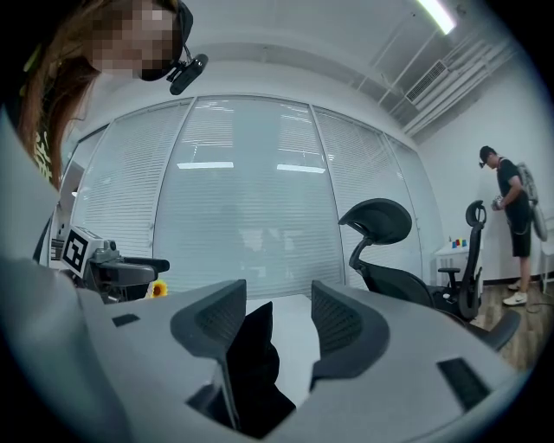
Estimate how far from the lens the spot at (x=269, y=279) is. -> 62.6 centimetres
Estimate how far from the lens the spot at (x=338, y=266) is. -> 70.6 centimetres
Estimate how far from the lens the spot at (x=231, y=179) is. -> 70.6 centimetres
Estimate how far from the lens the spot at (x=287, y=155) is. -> 82.3 centimetres
